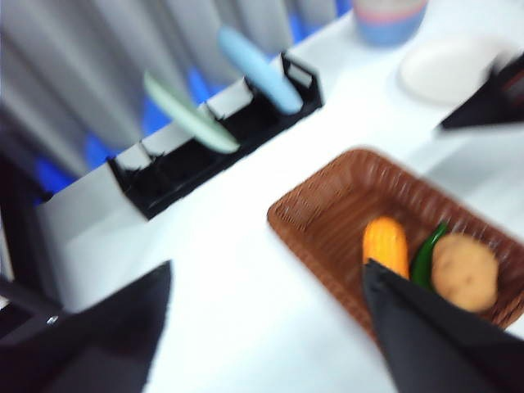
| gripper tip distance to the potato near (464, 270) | 34.7 cm |
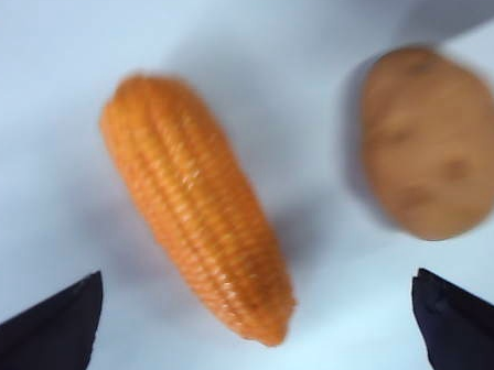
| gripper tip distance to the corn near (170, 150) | 9.5 cm |
